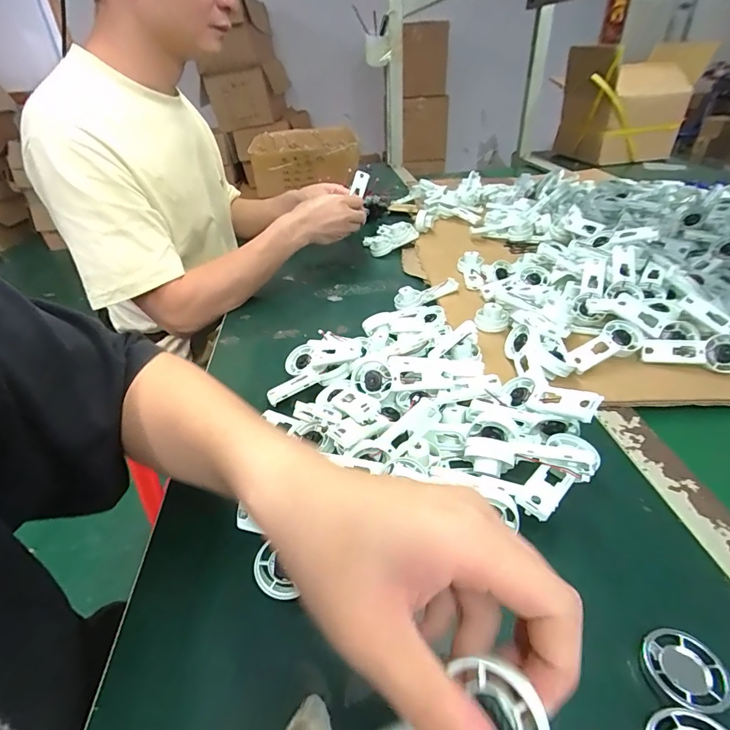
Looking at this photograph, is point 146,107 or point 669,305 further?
point 146,107

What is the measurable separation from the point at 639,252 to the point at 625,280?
5.7 cm

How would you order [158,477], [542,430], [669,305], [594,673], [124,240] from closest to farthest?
[594,673]
[542,430]
[669,305]
[124,240]
[158,477]

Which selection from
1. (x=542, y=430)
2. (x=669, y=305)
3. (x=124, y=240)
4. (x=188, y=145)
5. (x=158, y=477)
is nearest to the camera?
(x=542, y=430)

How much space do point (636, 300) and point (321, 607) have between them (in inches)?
18.88

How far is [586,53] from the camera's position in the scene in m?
1.08

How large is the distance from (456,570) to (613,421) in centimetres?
32.7

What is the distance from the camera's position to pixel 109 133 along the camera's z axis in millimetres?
534

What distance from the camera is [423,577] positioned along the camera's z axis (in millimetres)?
157

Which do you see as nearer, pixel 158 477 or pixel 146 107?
pixel 146 107

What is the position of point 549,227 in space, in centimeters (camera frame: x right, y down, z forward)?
(31.7, -23.7, 74.4)

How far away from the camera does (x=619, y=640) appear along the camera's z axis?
0.26 m

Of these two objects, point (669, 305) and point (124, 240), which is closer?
point (669, 305)

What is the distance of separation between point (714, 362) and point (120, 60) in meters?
0.88

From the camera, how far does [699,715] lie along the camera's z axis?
21.5cm

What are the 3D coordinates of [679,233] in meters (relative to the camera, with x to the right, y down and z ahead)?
(0.415, -0.174, 0.574)

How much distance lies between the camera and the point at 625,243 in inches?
21.69

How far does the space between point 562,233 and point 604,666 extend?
2.013ft

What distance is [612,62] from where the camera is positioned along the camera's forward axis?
1.07 meters

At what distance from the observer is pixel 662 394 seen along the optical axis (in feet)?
1.40

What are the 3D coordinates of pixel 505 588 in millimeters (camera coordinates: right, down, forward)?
(50, 80, 154)

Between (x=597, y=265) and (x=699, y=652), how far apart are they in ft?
1.40

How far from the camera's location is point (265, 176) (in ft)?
3.96
